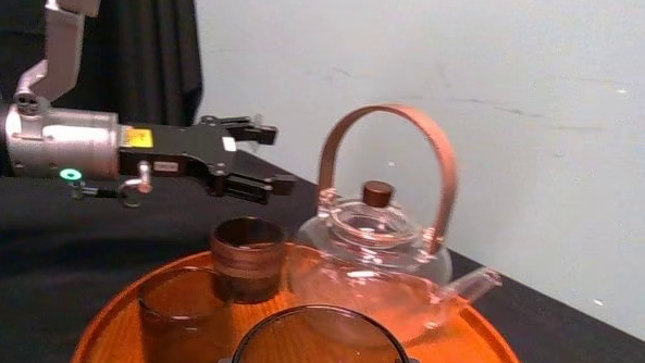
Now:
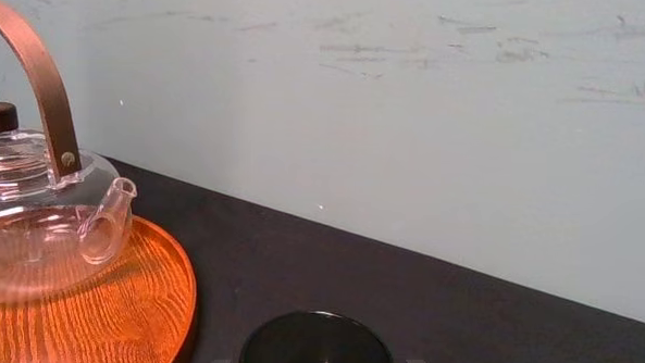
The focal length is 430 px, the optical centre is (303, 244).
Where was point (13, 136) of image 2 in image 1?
[382, 209]
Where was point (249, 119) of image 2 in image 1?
[536, 206]
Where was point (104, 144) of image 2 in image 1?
hidden
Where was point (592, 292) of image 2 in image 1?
out of view
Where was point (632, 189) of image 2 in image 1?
out of view
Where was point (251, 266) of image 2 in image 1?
[543, 353]
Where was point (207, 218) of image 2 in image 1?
hidden
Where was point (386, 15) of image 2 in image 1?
out of view
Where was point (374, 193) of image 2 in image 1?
out of view
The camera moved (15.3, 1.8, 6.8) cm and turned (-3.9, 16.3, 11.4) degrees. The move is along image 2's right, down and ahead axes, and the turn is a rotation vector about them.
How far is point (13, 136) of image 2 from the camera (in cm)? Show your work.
Same point in image 1: (382, 209)
Lens distortion: small
Corrected for the turn = (382, 209) rotated by (3.9, -16.3, -11.4) degrees = (248, 177)
Parallax in x = 248 - 13 = 235 px
Pixels from centre = 248 - 303 = -55 px
Depth = (focal length * move right - pixels from centre * move ahead) / parallax = (430 * 15.3 - (-55) * 6.8) / 235 = (6579 - (-374)) / 235 = 6953 / 235 = 29.6 cm
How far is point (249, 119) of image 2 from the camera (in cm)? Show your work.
Same point in image 1: (536, 206)
Lens distortion: small
Corrected for the turn = (536, 206) rotated by (3.9, -16.3, -11.4) degrees = (385, 152)
Parallax in x = 385 - 249 = 136 px
Pixels from centre = 385 - 303 = 82 px
Depth = (focal length * move right - pixels from centre * move ahead) / parallax = (430 * 15.3 - 82 * 6.8) / 136 = (6579 - 557.6) / 136 = 6021.4 / 136 = 44.3 cm
